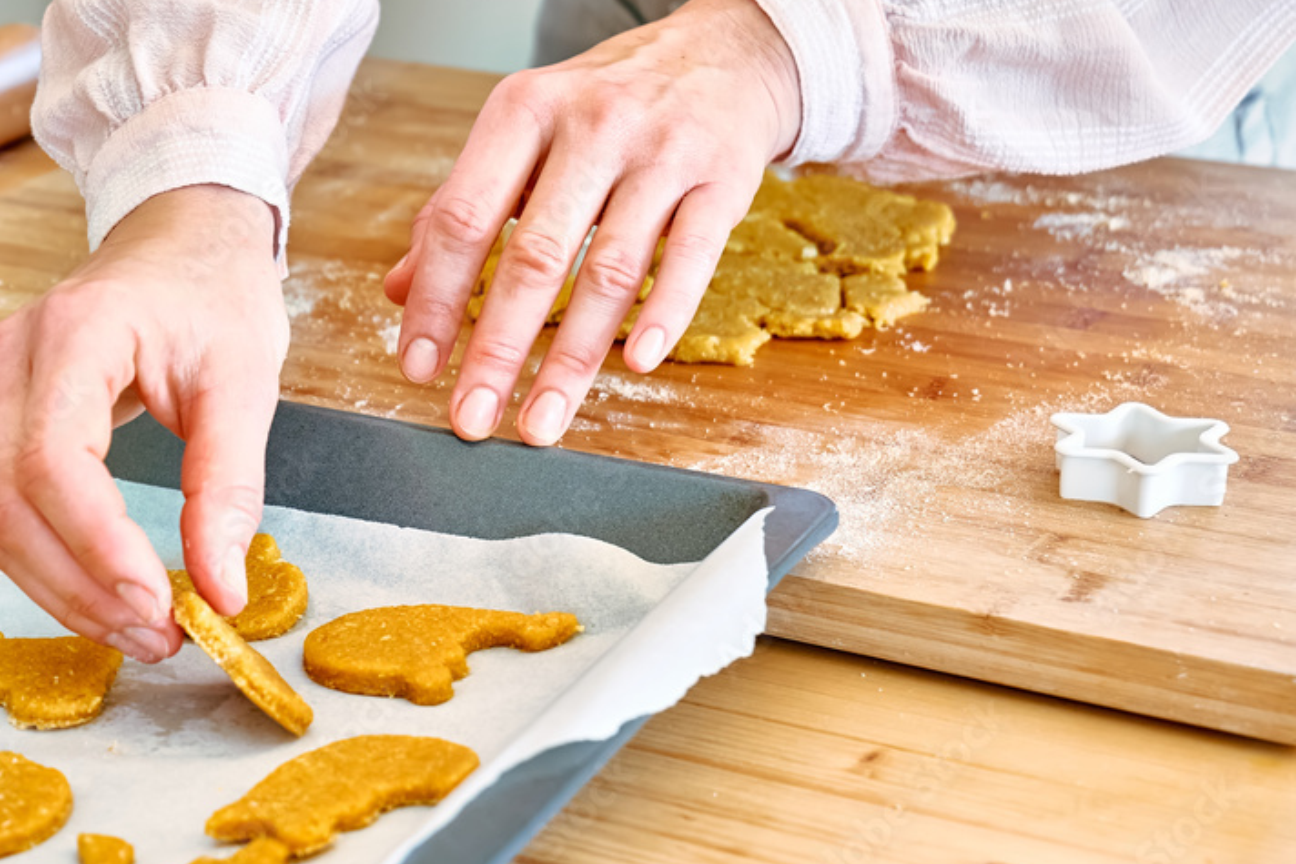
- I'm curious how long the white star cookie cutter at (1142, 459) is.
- Around 6.0 centimeters, longest side.
